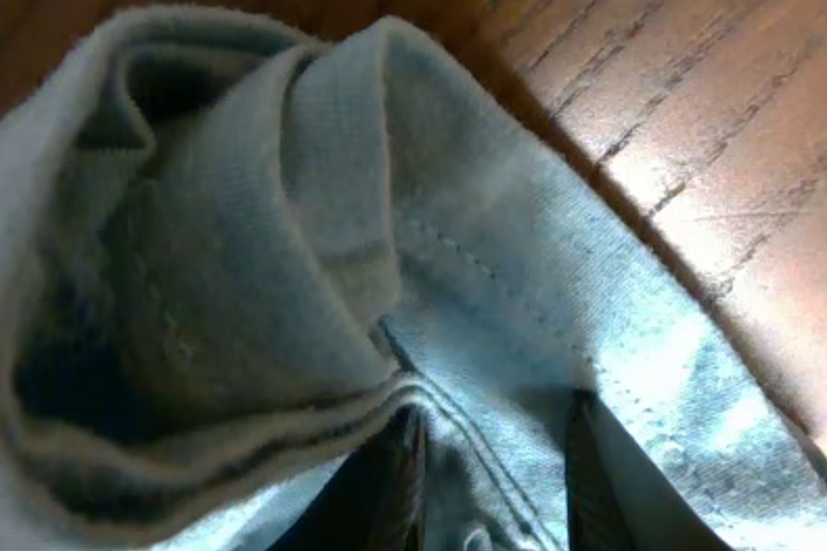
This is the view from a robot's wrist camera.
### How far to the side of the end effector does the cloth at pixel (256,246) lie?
25 mm to the left, roughly.

